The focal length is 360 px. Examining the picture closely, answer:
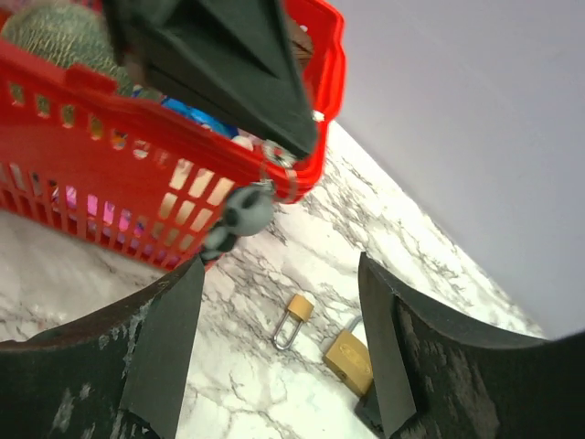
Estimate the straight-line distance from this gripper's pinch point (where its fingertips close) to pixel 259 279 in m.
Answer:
0.322

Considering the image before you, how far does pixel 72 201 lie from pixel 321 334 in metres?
0.317

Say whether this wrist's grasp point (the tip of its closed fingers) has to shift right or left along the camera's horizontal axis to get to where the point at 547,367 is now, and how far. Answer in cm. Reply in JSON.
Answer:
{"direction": "right", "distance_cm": 3.7}

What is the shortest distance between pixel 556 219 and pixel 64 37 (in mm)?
721

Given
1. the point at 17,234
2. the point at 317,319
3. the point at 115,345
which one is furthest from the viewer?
the point at 317,319

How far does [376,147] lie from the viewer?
73.8 centimetres

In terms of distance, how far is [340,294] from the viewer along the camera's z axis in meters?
0.510

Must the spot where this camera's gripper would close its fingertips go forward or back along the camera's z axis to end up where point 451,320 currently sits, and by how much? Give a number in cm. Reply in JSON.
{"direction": "back", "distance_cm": 6.6}

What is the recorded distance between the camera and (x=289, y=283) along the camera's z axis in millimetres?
481

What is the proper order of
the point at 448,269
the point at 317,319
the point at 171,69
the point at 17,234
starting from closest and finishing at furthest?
the point at 171,69 < the point at 17,234 < the point at 317,319 < the point at 448,269

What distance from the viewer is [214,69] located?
145 millimetres

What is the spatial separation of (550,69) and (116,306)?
641 millimetres

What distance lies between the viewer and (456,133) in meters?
0.632

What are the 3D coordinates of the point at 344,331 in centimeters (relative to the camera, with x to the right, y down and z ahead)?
(6.3, 14.1, 46.1)

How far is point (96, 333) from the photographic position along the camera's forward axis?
78mm

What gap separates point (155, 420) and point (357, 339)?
394 mm

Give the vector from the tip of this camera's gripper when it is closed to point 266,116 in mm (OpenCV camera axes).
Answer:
(-6, -65, 7)

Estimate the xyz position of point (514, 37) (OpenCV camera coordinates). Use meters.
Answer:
(0.324, -0.273, 0.524)

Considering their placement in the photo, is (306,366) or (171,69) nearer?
(171,69)

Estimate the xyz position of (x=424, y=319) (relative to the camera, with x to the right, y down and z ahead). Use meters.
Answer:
(0.030, 0.023, 0.084)

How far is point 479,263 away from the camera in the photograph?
0.710m

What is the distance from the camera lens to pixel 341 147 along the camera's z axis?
0.717 meters

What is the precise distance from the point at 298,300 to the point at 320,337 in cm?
5.4

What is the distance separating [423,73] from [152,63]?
1.928ft

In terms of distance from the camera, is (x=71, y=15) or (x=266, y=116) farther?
(x=71, y=15)

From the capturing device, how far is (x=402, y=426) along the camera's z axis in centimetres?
9.1
